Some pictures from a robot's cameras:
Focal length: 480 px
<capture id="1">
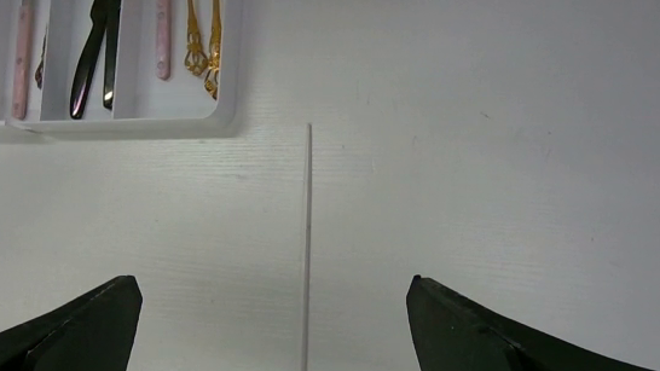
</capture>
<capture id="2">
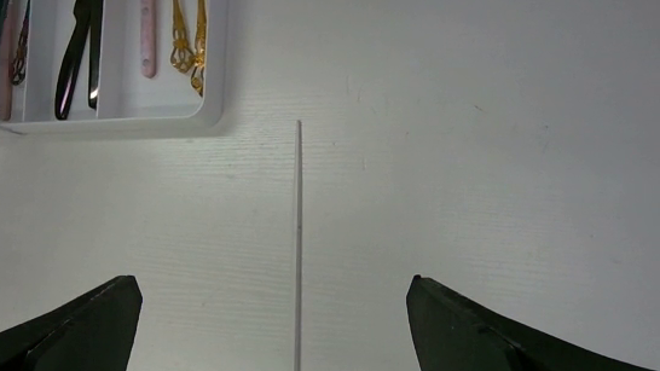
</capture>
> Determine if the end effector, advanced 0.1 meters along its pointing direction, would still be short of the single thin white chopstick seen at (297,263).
yes
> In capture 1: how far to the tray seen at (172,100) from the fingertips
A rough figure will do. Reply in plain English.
0.33 meters in a straight line.
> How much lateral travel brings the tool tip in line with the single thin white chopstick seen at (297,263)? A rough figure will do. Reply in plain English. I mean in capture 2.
About 0.02 meters right, I think.
